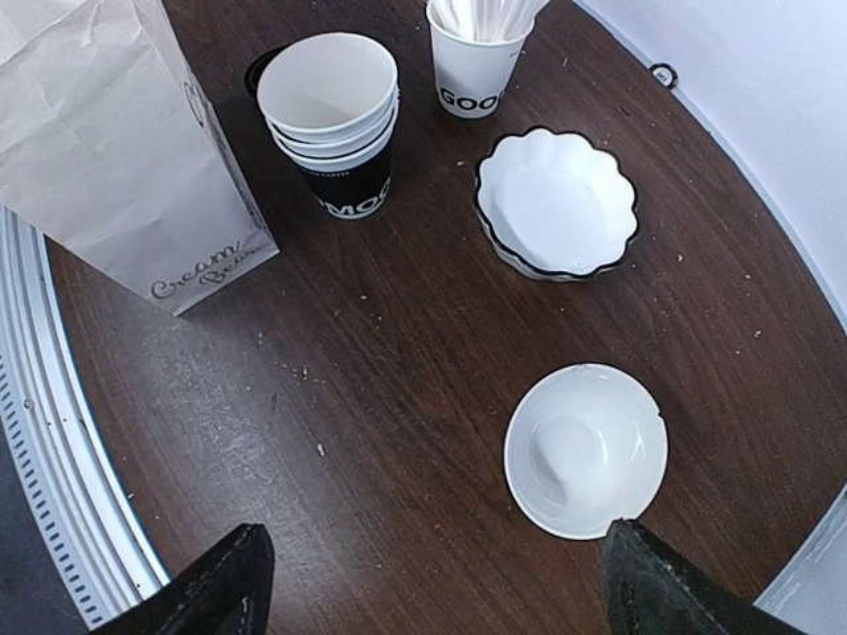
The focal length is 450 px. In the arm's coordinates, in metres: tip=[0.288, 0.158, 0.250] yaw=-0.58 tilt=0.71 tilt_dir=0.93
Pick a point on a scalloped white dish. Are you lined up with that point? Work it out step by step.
Scalloped white dish: at (553, 195)
Where the gripper would land if it went straight down: (421, 479)
Offset right in the image ≈ 0.119 m
Offset up in the image ≈ 0.235 m
Image right, in the arm's axes = (cos(yaw), sin(yaw)) = (cos(-0.58), sin(-0.58)) = (0.836, -0.548)
Image up, in the arm's axes = (-sin(yaw), cos(yaw)) = (0.548, 0.836)
Move = offset right * image right + offset up * image up = 0.119 * (0.836, -0.548) + 0.235 * (0.548, 0.836) = (0.228, 0.131) m
New position = tip + move = (0.288, 0.158) + (0.228, 0.131) = (0.516, 0.289) m
Length of the move = sqrt(0.228^2 + 0.131^2) = 0.263 m
Lined up (within 0.02 m)? 0.263 >= 0.02, so no
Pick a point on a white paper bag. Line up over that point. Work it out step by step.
White paper bag: at (119, 164)
Where the gripper would land if it went straight down: (421, 479)
Offset right in the image ≈ -0.156 m
Offset up in the image ≈ 0.154 m
Image right, in the arm's axes = (cos(yaw), sin(yaw)) = (cos(-0.58), sin(-0.58)) = (0.836, -0.548)
Image up, in the arm's axes = (-sin(yaw), cos(yaw)) = (0.548, 0.836)
Move = offset right * image right + offset up * image up = -0.156 * (0.836, -0.548) + 0.154 * (0.548, 0.836) = (-0.046, 0.214) m
New position = tip + move = (0.288, 0.158) + (-0.046, 0.214) = (0.242, 0.372) m
Length of the move = sqrt((-0.046)^2 + 0.214^2) = 0.219 m
Lined up to begin with (within 0.02 m)? 0.219 >= 0.02, so no
